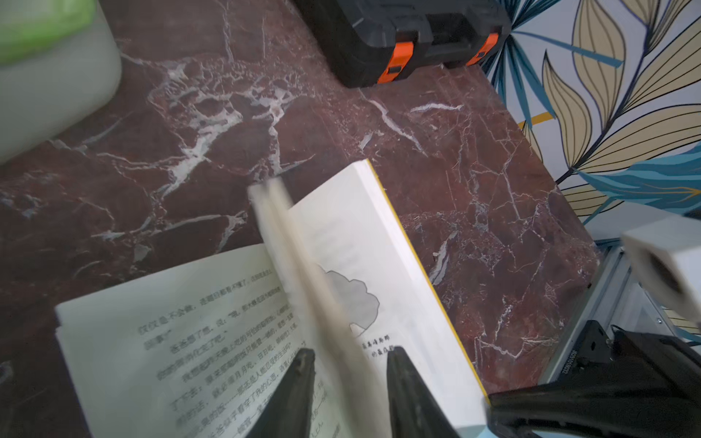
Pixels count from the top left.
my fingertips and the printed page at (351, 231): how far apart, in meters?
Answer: 0.065 m
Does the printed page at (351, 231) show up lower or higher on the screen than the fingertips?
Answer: higher
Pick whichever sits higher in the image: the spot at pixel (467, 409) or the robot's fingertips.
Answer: the robot's fingertips
